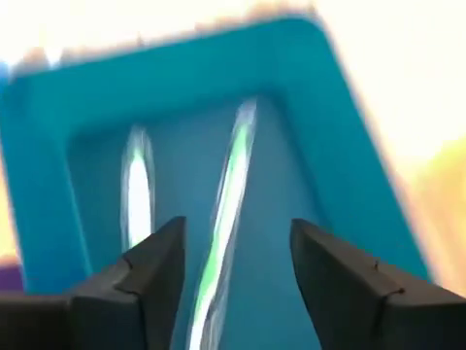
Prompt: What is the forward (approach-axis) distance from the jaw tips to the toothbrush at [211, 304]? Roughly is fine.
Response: 61 millimeters

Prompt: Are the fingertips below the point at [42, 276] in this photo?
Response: no

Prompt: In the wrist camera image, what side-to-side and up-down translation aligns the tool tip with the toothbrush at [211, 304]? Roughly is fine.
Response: 9 millimeters to the left, 89 millimeters down

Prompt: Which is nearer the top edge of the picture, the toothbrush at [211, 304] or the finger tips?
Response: the finger tips

